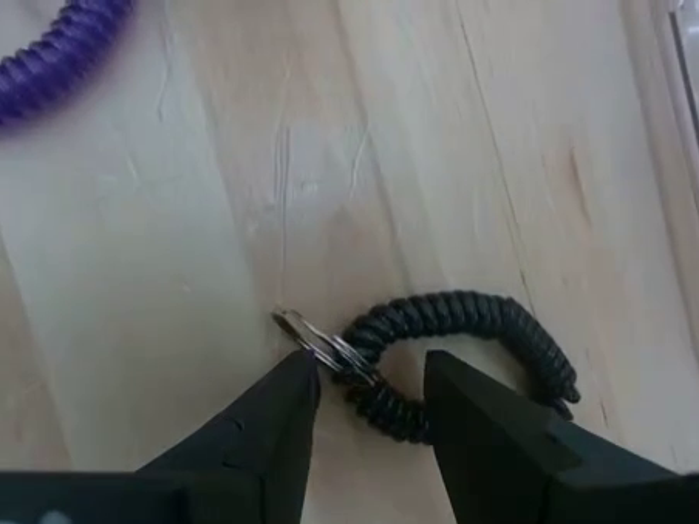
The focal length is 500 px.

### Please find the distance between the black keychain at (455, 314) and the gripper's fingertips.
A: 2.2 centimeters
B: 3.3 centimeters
A

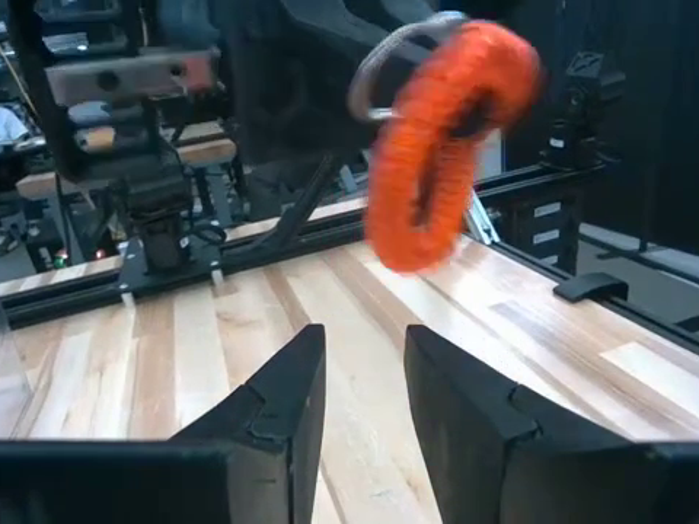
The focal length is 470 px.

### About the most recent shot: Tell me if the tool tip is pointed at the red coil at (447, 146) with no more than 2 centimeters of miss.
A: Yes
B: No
B

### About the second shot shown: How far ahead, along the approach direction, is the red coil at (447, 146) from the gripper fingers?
0.9 centimeters.

